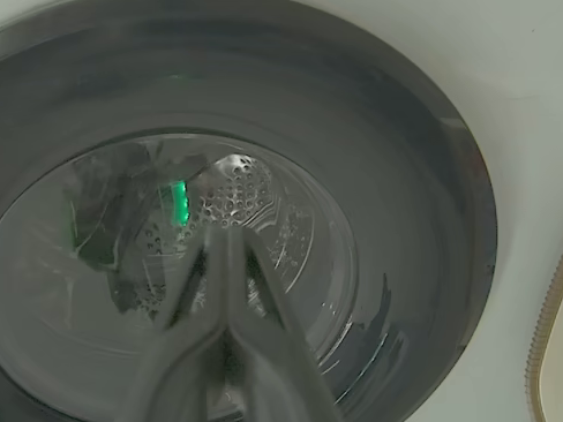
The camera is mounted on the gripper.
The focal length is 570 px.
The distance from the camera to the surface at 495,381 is 0.563 m.
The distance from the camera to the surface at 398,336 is 0.452 m.
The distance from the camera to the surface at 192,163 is 0.393 m.
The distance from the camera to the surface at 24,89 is 0.291 m.
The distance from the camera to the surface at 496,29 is 0.380 m.
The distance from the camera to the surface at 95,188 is 0.378 m.
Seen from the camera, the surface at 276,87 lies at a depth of 0.325 m.
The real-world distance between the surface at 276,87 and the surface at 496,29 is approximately 0.157 m.
